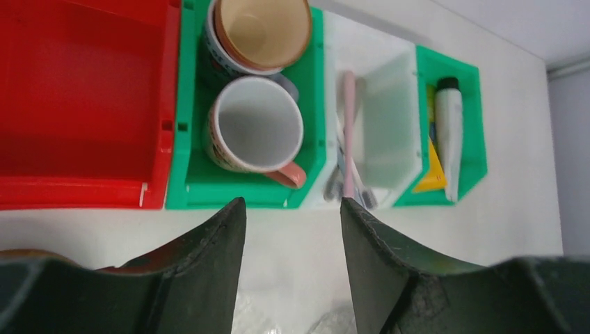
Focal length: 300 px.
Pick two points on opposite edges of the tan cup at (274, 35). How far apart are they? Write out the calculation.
Real span ≈ 6.4 cm
Edges: (216, 35), (310, 35)
Span in the image = 310 - 216 = 94 px
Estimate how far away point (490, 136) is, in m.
0.52
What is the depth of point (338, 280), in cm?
33.8
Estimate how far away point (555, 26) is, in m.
0.54
